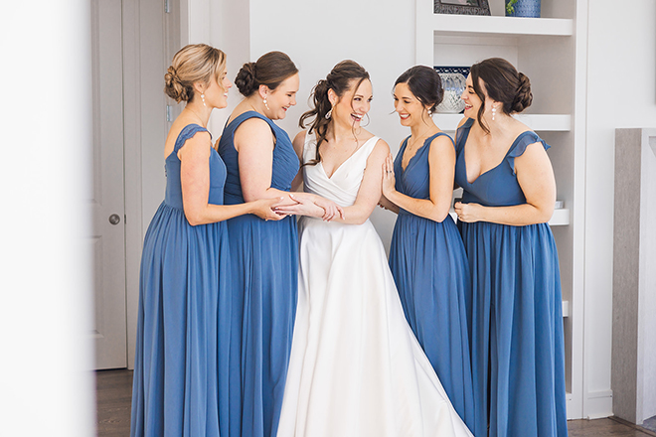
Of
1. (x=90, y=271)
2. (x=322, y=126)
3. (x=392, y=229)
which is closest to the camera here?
(x=90, y=271)

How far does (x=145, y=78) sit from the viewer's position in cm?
366

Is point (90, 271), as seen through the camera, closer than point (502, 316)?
Yes

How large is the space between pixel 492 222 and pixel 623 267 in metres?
1.25

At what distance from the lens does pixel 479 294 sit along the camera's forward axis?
7.86 feet

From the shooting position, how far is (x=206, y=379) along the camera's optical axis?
2037 mm

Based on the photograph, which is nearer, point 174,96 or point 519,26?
point 174,96

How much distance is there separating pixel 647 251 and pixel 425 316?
5.18ft

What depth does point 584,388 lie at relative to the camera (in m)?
3.12

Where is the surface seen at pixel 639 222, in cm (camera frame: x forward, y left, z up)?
(300, -175, -3)

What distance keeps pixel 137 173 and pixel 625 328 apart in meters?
3.23

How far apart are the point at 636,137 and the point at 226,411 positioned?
8.52ft

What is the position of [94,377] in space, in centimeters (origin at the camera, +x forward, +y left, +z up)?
(24, 10, -7)

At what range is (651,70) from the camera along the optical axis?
10.2ft

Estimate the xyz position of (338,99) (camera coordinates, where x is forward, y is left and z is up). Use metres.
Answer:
(2.37, -0.05, 0.53)

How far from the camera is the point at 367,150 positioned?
237cm

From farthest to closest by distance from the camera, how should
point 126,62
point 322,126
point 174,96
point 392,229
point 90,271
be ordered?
1. point 126,62
2. point 392,229
3. point 322,126
4. point 174,96
5. point 90,271

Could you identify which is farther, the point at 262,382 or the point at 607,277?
the point at 607,277

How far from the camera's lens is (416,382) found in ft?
7.23

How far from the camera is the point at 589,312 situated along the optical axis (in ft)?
10.2

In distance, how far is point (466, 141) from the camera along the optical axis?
8.01 ft

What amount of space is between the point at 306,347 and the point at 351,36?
1.61m

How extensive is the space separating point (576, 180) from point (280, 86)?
6.08ft
